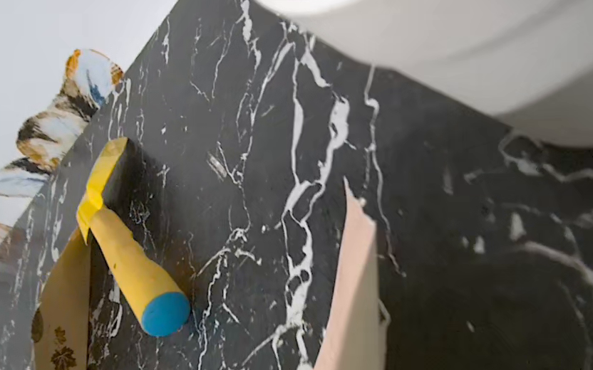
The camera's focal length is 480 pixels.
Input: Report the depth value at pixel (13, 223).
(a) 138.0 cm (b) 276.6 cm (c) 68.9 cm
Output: (c)
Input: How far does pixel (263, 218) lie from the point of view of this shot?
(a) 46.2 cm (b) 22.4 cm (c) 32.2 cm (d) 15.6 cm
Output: (b)
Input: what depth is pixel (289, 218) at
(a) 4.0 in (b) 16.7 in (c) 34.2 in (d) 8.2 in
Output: (d)
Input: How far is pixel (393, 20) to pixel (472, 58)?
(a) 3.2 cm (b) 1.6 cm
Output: (b)
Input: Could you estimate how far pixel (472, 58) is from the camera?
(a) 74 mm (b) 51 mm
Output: (a)
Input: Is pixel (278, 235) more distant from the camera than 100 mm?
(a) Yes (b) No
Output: (a)
